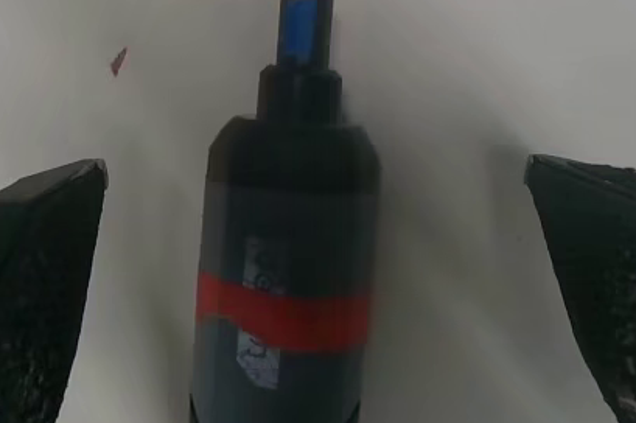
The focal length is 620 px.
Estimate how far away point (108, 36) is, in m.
0.146
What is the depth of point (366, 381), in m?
0.129
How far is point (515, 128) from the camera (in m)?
0.119
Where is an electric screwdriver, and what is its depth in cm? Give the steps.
Pixel: (285, 268)
Edge pixels: (201, 235), (375, 248)
Size in pixels = √((375 − 201)² + (248 − 235)²) = 174 px
Physical size ≈ 3.3 cm
Distance = focal length × physical size ÷ size in pixels = 620 × 3.3 ÷ 174 = 11.8 cm
